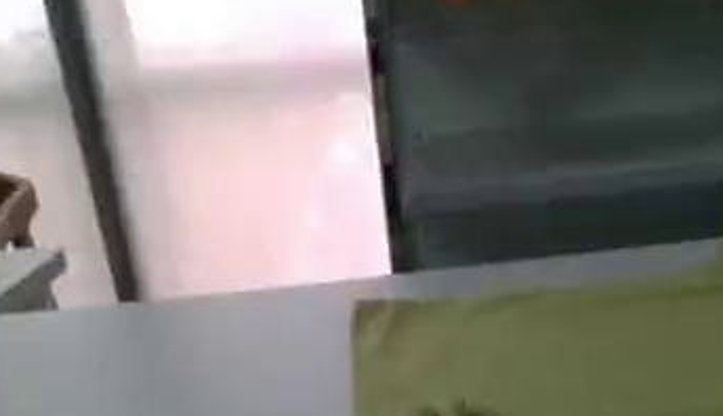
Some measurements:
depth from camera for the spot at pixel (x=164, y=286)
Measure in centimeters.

~182.5 centimeters

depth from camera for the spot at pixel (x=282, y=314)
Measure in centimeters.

~51.3 centimeters

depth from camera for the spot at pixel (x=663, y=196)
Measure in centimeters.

~145.1 centimeters

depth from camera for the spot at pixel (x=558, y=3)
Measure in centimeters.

~138.7 centimeters

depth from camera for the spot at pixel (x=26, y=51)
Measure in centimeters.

~171.7 centimeters

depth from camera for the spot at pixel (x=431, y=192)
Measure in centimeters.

~109.0 centimeters

